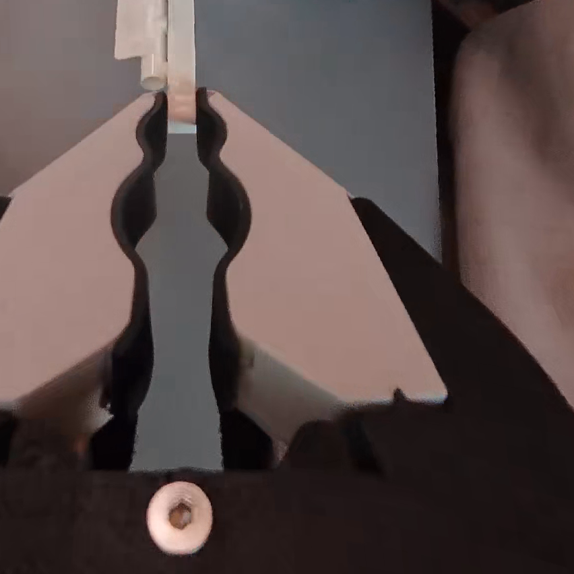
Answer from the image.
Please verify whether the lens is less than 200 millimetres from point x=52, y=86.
yes

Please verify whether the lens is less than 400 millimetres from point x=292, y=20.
yes

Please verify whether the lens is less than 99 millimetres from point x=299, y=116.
no

